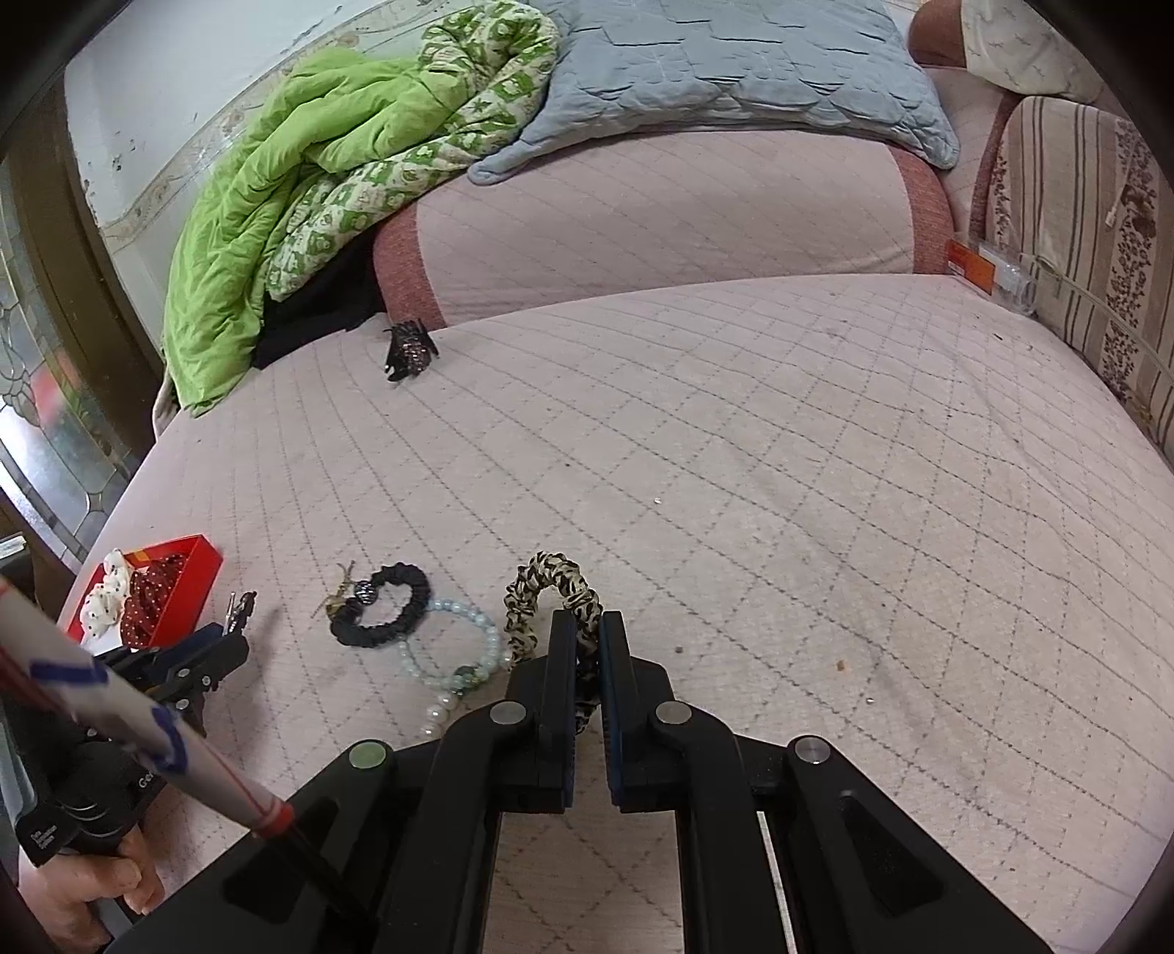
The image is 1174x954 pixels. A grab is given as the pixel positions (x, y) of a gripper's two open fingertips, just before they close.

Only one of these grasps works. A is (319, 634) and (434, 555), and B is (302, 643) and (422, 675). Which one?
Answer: A

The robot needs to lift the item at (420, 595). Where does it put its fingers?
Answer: [[368, 566], [394, 666]]

